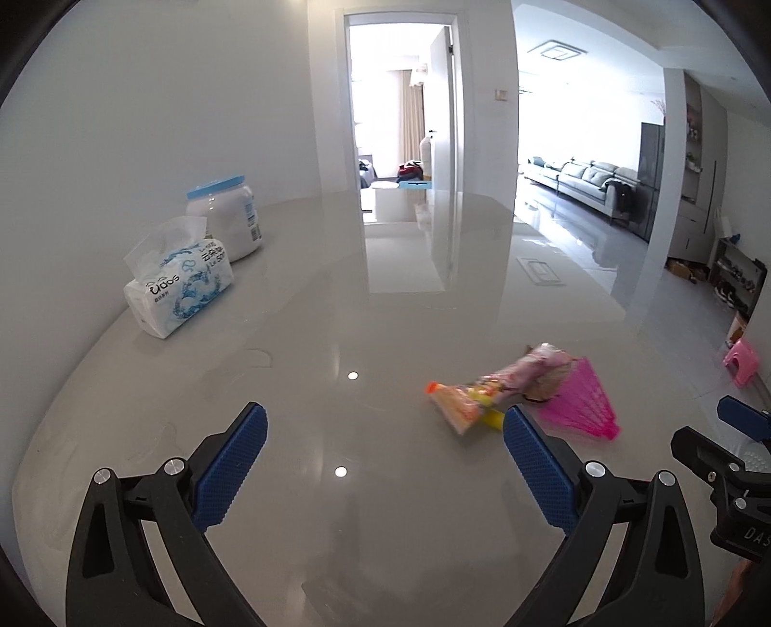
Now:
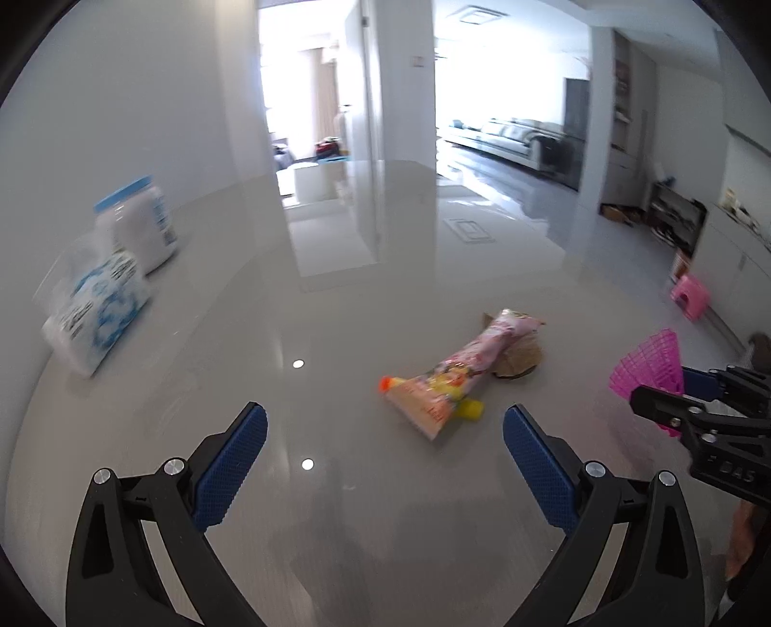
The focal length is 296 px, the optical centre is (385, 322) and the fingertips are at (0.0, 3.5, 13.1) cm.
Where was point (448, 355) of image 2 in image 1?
[488, 373]
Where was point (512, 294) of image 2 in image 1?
[573, 341]
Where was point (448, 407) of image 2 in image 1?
[478, 411]
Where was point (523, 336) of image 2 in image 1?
[555, 368]
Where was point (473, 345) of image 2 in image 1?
[510, 367]
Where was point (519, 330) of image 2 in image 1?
[552, 361]
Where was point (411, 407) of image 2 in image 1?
[448, 407]
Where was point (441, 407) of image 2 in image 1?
[472, 410]
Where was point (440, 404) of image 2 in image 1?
[472, 407]
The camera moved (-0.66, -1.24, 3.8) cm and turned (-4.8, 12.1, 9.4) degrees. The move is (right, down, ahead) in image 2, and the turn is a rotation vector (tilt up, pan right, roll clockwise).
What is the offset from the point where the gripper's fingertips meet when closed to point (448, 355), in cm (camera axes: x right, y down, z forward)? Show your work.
In image 1: (488, 373)
Lens distortion: too large to triangulate
Depth ≈ 23.3 cm
Right of the camera = (x − centre x) × depth / focal length = (448 − 385) × 23.3 / 296 = 5.0 cm
Down from the camera = (y − centre y) × depth / focal length = (355 − 322) × 23.3 / 296 = 2.6 cm
Offset = (right, down, depth) − fingertips = (5.0, 2.6, 23.3) − (0.0, 3.5, 13.1) = (5.0, -0.9, 10.2) cm
Would the fingertips close on that exact spot? no
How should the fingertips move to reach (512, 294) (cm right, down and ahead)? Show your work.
In image 1: (573, 341)
Lens distortion: too large to triangulate
Depth ≈ 28.9 cm
Right of the camera ≈ 13.3 cm
Down from the camera ≈ -2.9 cm
Offset = (right, down, depth) − fingertips = (13.3, -2.9, 28.9) − (0.0, 3.5, 13.1) = (13.3, -6.4, 15.8) cm
Would the fingertips close on that exact spot? no
